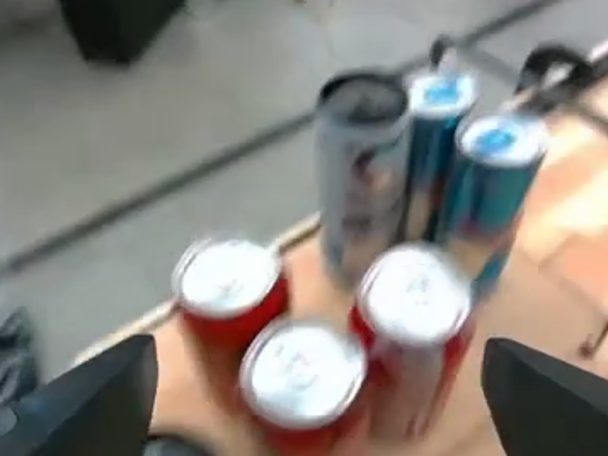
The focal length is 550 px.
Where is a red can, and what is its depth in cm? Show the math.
Pixel: (411, 324)
Endpoints: (361, 342), (469, 342)
Span in the image = 469 - 361 = 108 px
Physical span ≈ 5.2 cm
Distance = focal length × physical span / span in the image = 550 × 5.2 / 108 = 26.5 cm
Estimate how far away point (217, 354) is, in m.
0.29
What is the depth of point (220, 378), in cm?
31.3
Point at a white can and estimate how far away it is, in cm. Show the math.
Pixel: (361, 114)
Endpoints: (317, 177), (406, 177)
Span in the image = 406 - 317 = 89 px
Physical span ≈ 5.5 cm
Distance = focal length × physical span / span in the image = 550 × 5.5 / 89 = 34.0 cm
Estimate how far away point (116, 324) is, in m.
1.49
